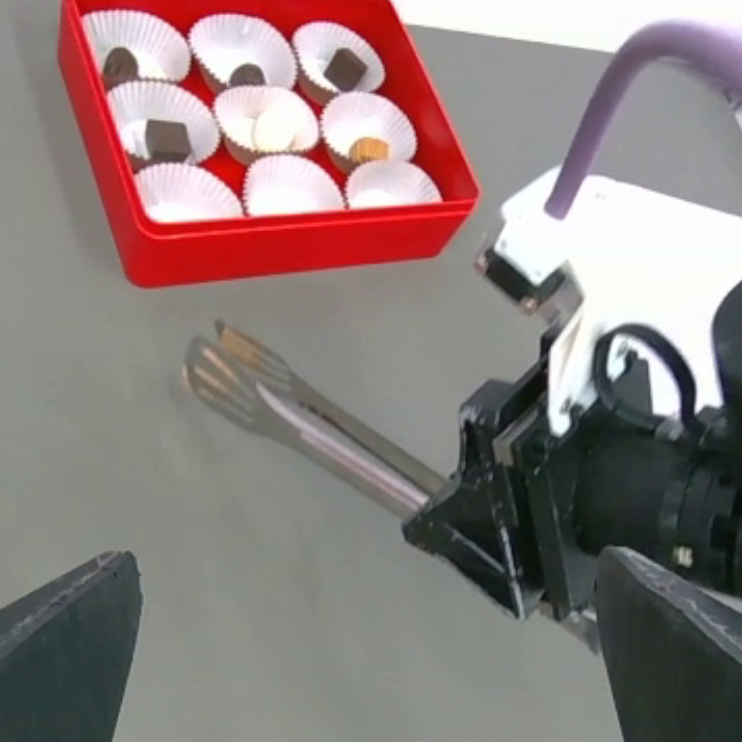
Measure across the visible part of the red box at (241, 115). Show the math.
Physical size ≈ 26.0 cm
Endpoints: (82, 133), (438, 95)
Apparent size = √((438 − 82)² + (133 − 95)²) = 358 px
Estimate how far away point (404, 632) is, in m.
0.500
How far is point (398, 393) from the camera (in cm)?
56.3
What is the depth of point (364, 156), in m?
0.603
